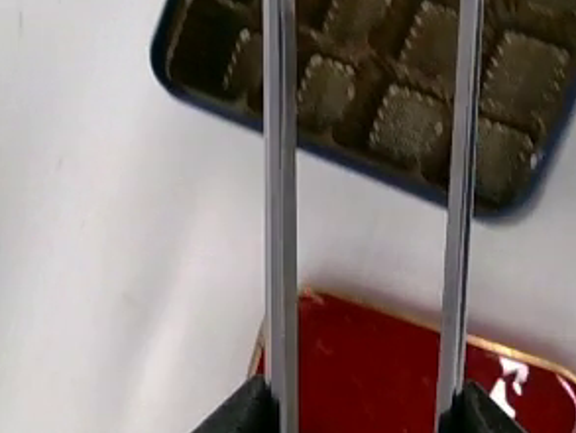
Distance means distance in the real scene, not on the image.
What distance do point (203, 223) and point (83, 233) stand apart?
71 mm

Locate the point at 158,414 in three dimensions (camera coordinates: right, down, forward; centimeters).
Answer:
(-6.9, 10.6, 41.4)

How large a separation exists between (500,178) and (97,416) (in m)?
0.251

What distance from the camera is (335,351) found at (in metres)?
0.381

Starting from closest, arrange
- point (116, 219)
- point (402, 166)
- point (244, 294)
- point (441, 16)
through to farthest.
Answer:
1. point (402, 166)
2. point (441, 16)
3. point (244, 294)
4. point (116, 219)

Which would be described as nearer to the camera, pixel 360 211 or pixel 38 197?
pixel 360 211

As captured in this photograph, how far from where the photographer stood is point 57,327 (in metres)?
0.438

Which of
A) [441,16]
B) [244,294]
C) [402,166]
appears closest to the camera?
[402,166]

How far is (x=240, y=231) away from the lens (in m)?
0.403

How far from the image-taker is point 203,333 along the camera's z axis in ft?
1.338

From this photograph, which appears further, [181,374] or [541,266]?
[181,374]

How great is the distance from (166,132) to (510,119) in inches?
7.03

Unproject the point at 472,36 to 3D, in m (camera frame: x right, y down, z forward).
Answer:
(0.085, -0.082, 0.355)

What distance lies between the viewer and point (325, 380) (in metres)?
0.382

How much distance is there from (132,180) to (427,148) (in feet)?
0.527

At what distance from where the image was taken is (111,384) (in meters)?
0.425

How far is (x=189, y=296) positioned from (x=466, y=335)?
147 mm

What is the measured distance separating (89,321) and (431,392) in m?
0.192

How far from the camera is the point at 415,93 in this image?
1.203 ft

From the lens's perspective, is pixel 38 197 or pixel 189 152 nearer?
pixel 189 152

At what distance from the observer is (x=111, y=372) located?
1.395 ft

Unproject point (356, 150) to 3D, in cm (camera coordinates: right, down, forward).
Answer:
(3.0, -2.8, 33.4)

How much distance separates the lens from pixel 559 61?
0.344 m
